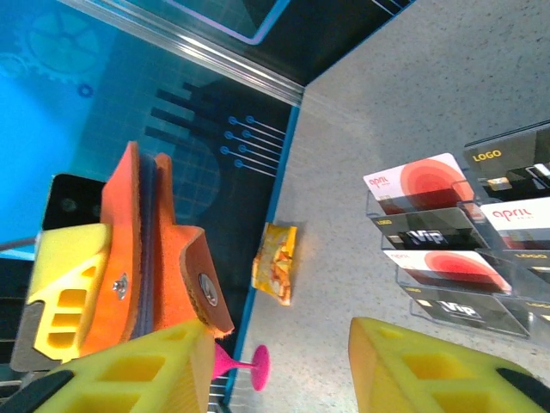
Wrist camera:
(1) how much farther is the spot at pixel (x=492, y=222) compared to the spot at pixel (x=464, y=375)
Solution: Approximately 14.0 cm.
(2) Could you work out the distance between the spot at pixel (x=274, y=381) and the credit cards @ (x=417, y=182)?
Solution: Approximately 42.5 cm.
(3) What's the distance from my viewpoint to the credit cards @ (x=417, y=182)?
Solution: Approximately 24.5 cm.
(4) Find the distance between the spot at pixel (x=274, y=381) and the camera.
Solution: Approximately 53.4 cm.
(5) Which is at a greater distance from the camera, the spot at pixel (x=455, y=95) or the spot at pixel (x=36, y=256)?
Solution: The spot at pixel (x=455, y=95).
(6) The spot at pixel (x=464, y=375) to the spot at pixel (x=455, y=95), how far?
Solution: Approximately 37.6 cm.
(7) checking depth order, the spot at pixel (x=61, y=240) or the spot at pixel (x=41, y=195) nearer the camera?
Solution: The spot at pixel (x=61, y=240).
